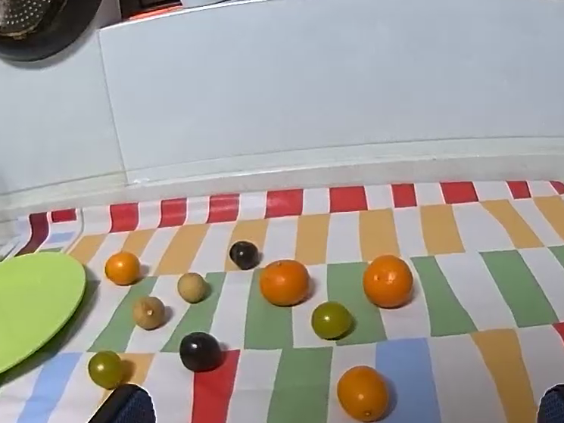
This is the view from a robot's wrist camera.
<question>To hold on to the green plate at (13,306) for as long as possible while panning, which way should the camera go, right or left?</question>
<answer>left</answer>
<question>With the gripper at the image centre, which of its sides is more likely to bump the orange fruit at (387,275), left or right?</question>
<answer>right</answer>
